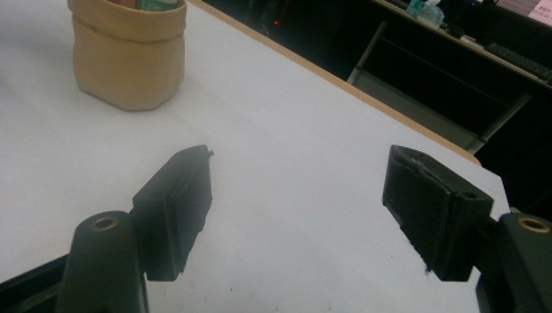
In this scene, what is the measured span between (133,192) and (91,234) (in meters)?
0.117

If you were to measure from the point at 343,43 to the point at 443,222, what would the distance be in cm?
170.9

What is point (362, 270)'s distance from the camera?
183mm

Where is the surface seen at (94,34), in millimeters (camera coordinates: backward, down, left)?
(-181, -78, 116)

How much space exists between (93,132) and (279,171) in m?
0.135

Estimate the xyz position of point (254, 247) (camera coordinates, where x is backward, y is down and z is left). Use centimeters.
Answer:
(-16.8, 5.4, 1.2)

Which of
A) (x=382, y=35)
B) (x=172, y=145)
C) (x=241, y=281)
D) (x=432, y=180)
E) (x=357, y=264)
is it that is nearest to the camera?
(x=432, y=180)

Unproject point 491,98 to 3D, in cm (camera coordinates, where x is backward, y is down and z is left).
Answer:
(-139.5, -28.7, -107.3)

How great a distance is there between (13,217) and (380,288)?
0.203 m

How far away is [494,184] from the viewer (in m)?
0.347

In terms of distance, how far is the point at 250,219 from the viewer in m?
0.182

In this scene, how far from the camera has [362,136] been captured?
1.068 feet

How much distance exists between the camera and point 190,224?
8.0 centimetres

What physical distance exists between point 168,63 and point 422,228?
0.676ft

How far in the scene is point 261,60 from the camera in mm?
391

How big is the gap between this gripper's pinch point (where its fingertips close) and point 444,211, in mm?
57

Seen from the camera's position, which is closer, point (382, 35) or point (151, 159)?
point (151, 159)

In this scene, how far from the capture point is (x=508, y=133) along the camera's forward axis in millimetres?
1633

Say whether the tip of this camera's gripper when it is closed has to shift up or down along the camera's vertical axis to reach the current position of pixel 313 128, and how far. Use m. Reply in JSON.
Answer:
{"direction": "up", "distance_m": 0.036}

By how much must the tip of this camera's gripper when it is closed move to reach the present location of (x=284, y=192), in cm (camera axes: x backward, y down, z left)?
(-10.0, 2.0, 0.2)

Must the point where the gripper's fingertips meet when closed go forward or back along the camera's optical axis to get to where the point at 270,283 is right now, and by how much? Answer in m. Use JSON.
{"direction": "forward", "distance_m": 0.042}

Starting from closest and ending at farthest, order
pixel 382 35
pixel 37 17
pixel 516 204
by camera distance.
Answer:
1. pixel 37 17
2. pixel 382 35
3. pixel 516 204

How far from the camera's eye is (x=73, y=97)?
0.211 metres

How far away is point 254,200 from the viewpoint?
19.6 centimetres

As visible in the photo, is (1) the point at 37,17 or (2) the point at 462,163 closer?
(1) the point at 37,17

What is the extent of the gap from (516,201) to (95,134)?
2286mm

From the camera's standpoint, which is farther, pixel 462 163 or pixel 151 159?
pixel 462 163
